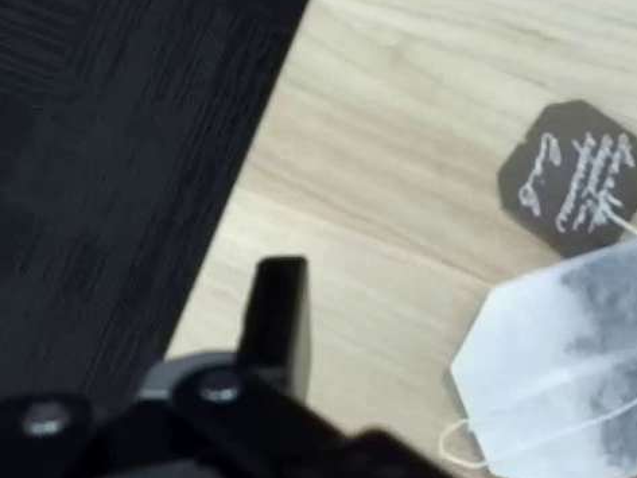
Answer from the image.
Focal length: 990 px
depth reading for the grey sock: grey sock not visible
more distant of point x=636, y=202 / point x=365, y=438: point x=636, y=202
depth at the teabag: 7.6 inches
